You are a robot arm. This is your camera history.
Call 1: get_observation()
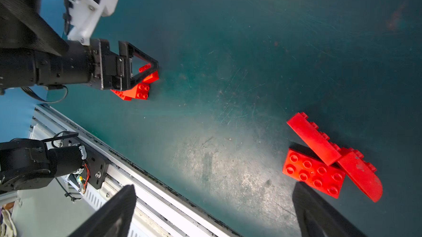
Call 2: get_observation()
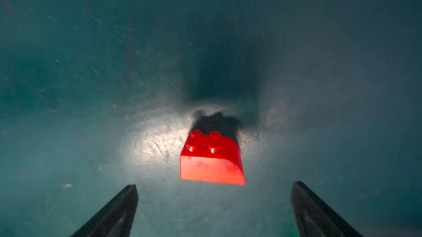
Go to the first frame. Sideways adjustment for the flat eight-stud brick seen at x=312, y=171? Probably 0.136 metres right.
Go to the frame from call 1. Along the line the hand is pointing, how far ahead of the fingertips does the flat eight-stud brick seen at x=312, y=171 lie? The flat eight-stud brick seen at x=312, y=171: 0.082 metres.
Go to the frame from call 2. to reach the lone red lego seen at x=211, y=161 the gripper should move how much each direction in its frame It needs 0.004 metres right, 0.003 metres up and 0.022 metres forward.
